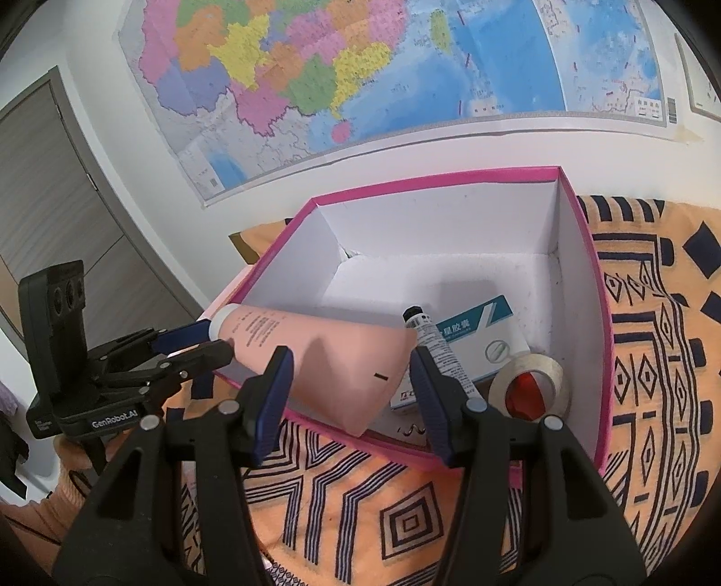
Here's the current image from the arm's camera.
Compare the depth of point [336, 310] and the white-and-teal carton @ [477, 342]; which is closer to the camera? Reply in plain English. For point [336, 310] versus the white-and-teal carton @ [477, 342], closer to the camera is the white-and-teal carton @ [477, 342].
Say the depth of point [114, 300]. [centimetres] Reply in plain English. The z-distance from the camera to point [114, 300] is 96.5 centimetres.
Determine whether point [509, 90] or point [578, 330] is closer to the camera. Reply in plain English. Of point [509, 90] and point [578, 330], nearest the camera position is point [578, 330].
